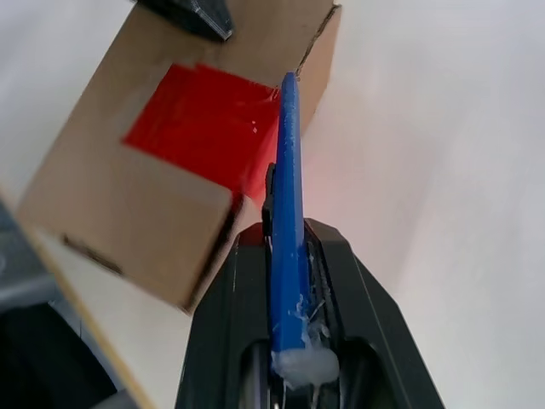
Where along the depth axis is the spot at pixel (184, 95), counting from the camera?
1: 13.9 cm 2: 30.3 cm
=> 1
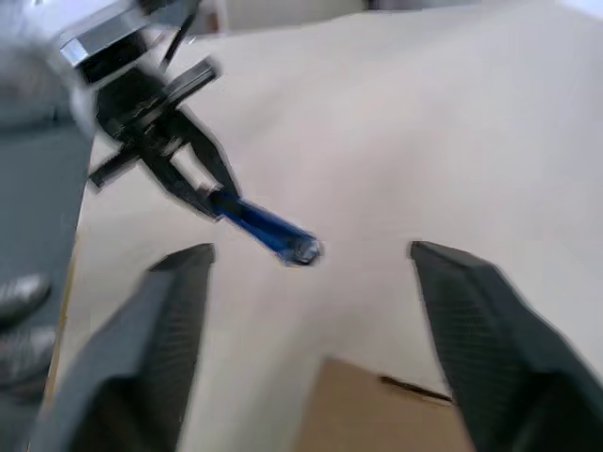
Where along the depth axis is the spot at pixel (442, 278), counting from the camera?
1: 1.0 cm 2: 8.1 cm 3: 2.0 cm 4: 4.0 cm
=> 2
